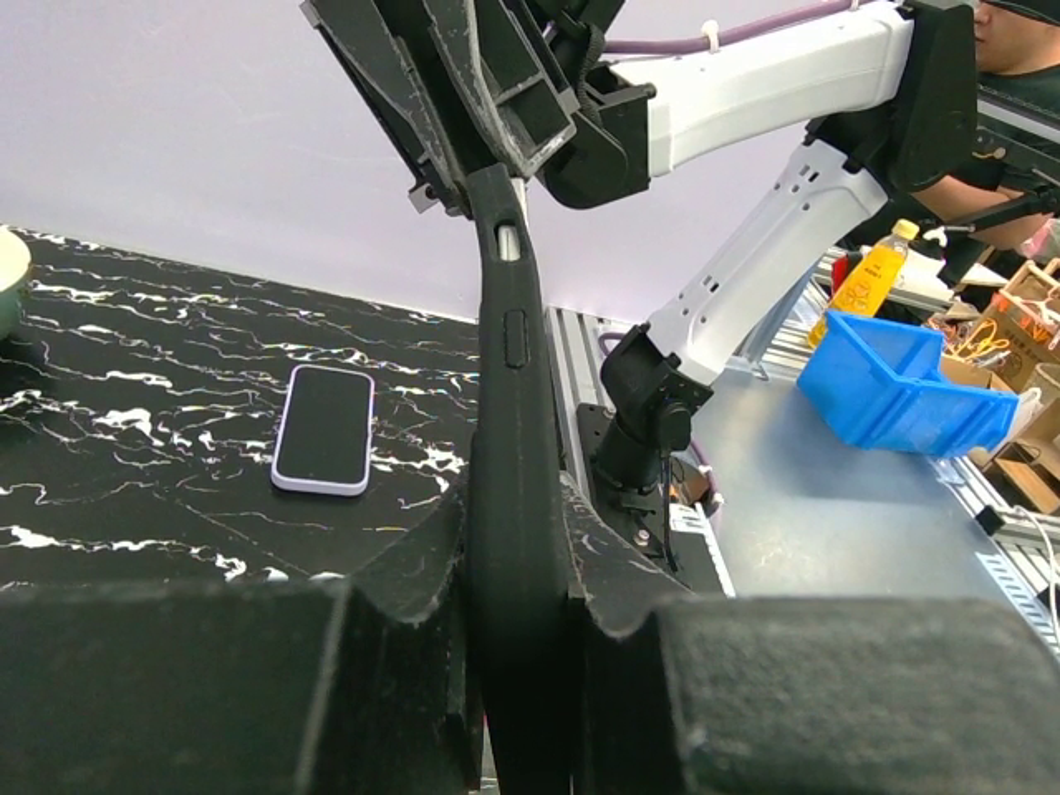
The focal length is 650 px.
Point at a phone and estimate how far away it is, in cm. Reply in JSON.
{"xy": [322, 456], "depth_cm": 53.2}
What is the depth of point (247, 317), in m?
0.67
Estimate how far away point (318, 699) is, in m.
0.03
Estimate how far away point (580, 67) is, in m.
0.33
